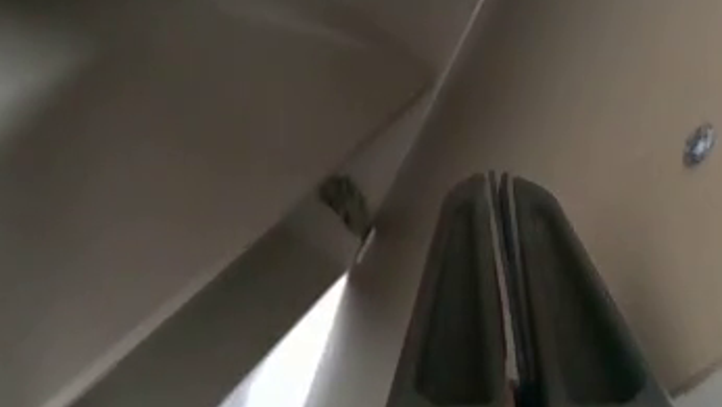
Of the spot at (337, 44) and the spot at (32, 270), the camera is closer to the spot at (32, 270).
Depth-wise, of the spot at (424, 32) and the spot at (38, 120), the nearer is the spot at (38, 120).
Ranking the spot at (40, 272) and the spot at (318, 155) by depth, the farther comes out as the spot at (318, 155).
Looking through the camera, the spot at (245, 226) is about 387 millimetres away.
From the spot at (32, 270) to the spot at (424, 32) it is 322 millimetres.
